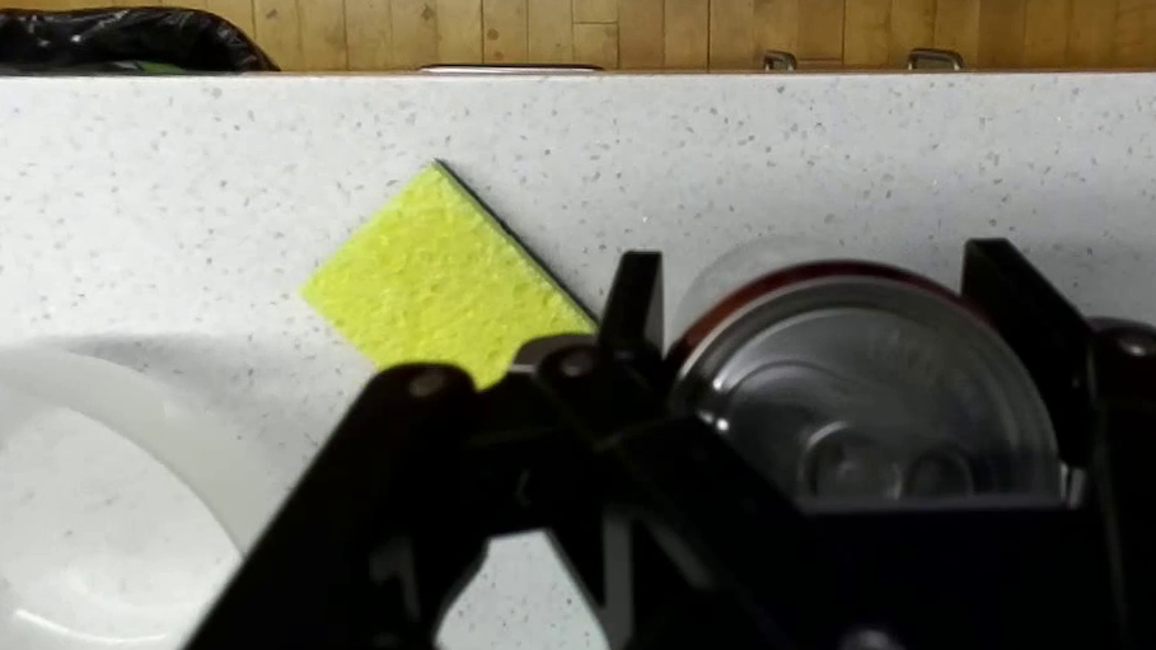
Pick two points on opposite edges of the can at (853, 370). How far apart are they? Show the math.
Actual size ≈ 4.8 cm
Edges: (678, 373), (1023, 368)
Size in the image = √((1023 - 678)² + (373 - 368)²) = 345 px
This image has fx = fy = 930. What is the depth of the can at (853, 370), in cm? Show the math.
Distance = focal length · actual size / size in the image = 930 · 4.8 / 345 = 12.9 cm
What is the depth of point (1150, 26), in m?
1.187
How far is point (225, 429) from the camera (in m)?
0.371
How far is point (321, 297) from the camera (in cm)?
34.7
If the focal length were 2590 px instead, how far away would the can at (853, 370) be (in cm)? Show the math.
Distance = focal length · actual size / size in the image = 2590 · 4.8 / 345 = 36.0 cm
